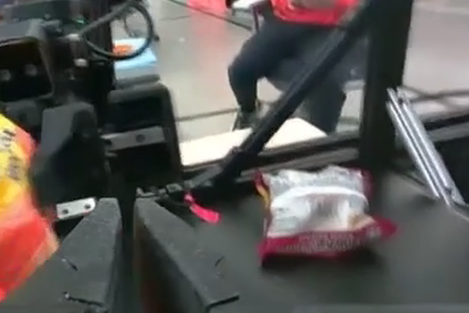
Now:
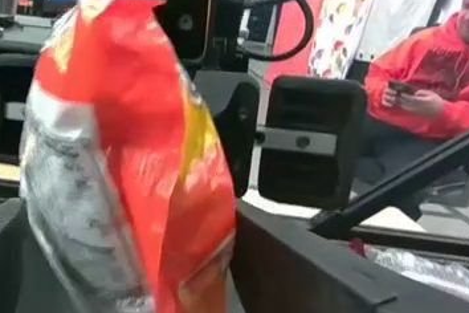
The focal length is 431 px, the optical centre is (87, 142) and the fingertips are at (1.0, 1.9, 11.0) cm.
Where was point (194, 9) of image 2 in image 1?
[33, 60]
